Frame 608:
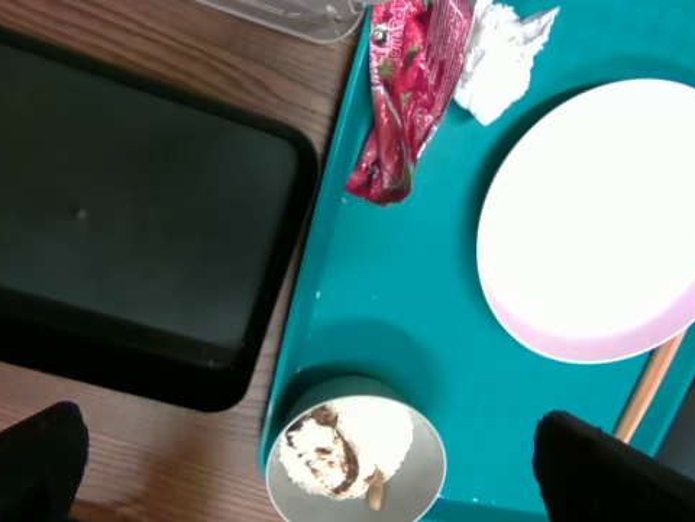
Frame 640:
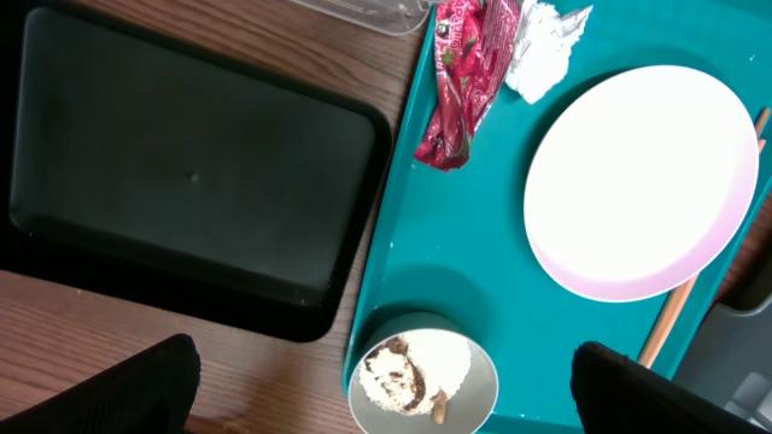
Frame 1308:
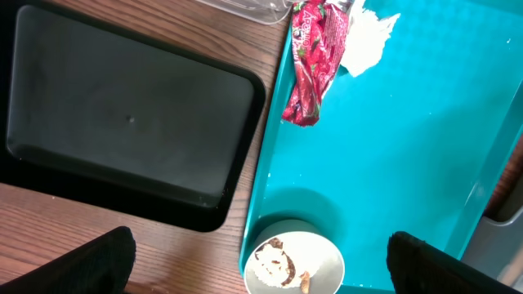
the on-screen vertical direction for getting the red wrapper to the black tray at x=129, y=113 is down
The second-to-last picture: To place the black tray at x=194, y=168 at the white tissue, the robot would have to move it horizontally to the right in the image.
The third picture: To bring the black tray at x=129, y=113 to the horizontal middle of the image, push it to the right.
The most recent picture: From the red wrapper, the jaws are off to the left as seen in the photo.
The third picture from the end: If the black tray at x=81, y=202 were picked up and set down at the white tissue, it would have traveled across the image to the right.
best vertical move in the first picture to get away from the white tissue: down
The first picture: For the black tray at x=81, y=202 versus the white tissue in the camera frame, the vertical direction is down.
